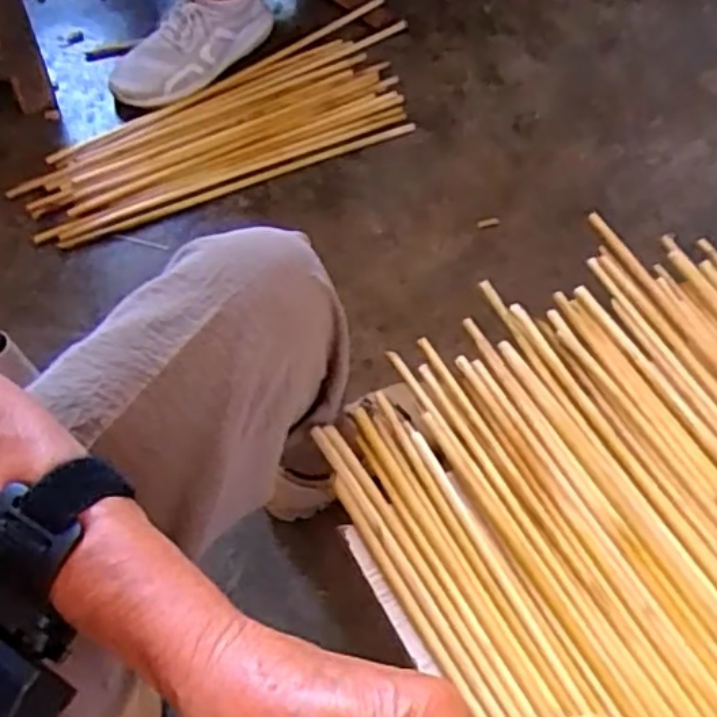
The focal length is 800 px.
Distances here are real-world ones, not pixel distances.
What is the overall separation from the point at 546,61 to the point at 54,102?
2.232 feet

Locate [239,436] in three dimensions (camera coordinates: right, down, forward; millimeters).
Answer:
(-70, 45, 467)

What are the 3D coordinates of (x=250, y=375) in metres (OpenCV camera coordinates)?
(-0.060, 0.009, 0.442)

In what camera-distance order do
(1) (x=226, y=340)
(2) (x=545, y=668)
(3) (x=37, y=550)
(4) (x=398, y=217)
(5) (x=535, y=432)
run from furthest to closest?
(4) (x=398, y=217) > (5) (x=535, y=432) > (2) (x=545, y=668) > (1) (x=226, y=340) > (3) (x=37, y=550)

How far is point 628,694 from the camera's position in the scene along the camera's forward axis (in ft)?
1.576

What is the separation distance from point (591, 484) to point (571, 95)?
0.710 m

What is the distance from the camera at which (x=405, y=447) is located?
53.5 centimetres

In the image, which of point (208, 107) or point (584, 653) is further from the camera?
point (208, 107)

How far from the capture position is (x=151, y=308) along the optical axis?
1.451 ft

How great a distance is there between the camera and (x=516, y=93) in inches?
43.60

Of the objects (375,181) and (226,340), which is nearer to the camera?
(226,340)

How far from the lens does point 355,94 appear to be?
1066mm

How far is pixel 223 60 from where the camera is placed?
1.052m

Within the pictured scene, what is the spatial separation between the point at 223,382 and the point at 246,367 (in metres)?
0.015

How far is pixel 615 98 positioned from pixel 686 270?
53.3cm

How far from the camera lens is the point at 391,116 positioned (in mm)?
1064

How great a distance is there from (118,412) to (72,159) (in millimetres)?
661

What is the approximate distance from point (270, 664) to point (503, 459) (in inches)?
11.72

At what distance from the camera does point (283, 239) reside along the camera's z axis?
0.473 m

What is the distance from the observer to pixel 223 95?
1.045 meters

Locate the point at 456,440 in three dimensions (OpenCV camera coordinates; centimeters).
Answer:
(6.5, 5.4, 53.7)

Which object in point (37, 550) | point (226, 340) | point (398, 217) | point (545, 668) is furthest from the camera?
point (398, 217)

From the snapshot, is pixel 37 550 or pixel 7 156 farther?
pixel 7 156
